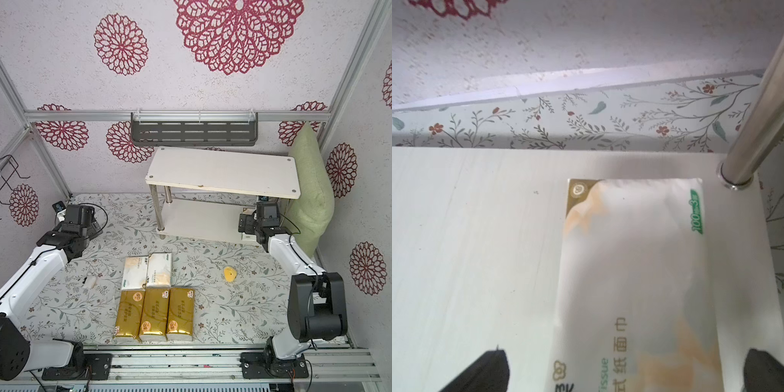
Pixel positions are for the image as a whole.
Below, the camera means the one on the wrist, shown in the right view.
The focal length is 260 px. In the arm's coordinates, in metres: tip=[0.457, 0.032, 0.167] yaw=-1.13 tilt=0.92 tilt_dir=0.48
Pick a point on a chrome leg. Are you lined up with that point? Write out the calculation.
Chrome leg: at (774, 88)
Going straight down, the gripper lands at: (629, 364)
Error right in the image: about 0.086 m
Error up in the image: about 0.135 m
Image right, in the arm's axes = (cos(yaw), sin(yaw)) = (cos(-1.13), sin(-1.13)) = (0.427, -0.904)
Image up, in the arm's axes = (-sin(yaw), cos(yaw)) = (0.904, 0.427)
Move = error right * image right + error up * image up = 0.086 * (0.427, -0.904) + 0.135 * (0.904, 0.427) = (0.159, -0.020) m
New position = tip + move = (0.457, 0.032) + (0.159, -0.020) = (0.616, 0.012) m
Length of the move = sqrt(0.159^2 + (-0.020)^2) = 0.160 m
Lined up (within 0.02 m)? 0.160 >= 0.02, so no
